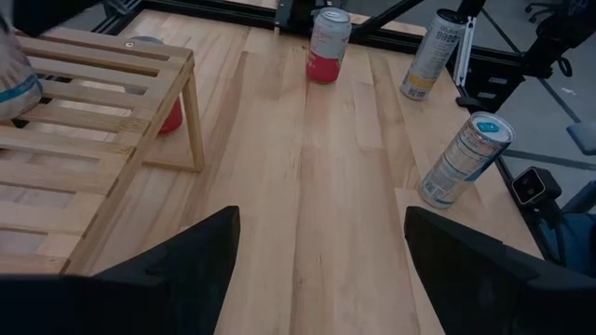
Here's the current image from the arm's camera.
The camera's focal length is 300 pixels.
How far is the can at <485, 136> displaced sideways from the gripper fingers, in mm? Answer in JSON. Positive means right.
Answer: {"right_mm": 196}
How far off is the can at <485, 136> from whoever took this picture, in mm? Answer in JSON.
Answer: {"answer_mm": 334}
